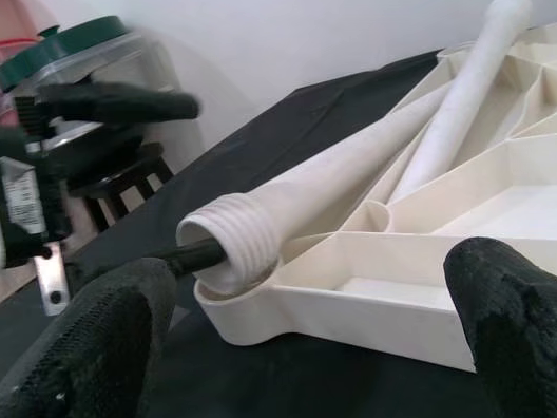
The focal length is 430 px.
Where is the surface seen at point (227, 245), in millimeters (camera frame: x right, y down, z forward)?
(-26, 19, 216)

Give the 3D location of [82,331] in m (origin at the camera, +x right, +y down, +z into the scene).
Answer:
(-0.030, 0.019, 0.065)

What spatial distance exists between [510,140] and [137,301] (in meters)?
0.28

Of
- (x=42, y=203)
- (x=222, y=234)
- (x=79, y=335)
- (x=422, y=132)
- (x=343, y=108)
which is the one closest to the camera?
(x=79, y=335)

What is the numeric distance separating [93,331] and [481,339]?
71 millimetres

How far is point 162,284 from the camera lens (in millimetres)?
90

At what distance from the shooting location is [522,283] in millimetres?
73

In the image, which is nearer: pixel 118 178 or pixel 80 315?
pixel 80 315

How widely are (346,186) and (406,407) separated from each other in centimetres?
16.8

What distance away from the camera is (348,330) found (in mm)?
210

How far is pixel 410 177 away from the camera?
0.997 ft

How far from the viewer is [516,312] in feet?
0.24

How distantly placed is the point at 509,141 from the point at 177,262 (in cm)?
22.9

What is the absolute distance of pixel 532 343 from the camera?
68mm

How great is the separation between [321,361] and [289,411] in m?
0.03

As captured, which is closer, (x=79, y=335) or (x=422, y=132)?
(x=79, y=335)

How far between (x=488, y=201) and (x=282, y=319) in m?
0.16

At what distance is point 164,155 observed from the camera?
3.263 ft

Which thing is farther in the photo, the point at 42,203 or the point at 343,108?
the point at 343,108

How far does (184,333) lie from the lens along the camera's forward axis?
27.7 cm

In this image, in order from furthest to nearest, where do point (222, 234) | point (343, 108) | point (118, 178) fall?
point (118, 178), point (343, 108), point (222, 234)

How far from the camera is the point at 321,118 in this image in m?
0.62

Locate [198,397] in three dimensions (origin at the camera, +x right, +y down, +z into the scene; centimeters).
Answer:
(-4.2, 10.0, 22.3)
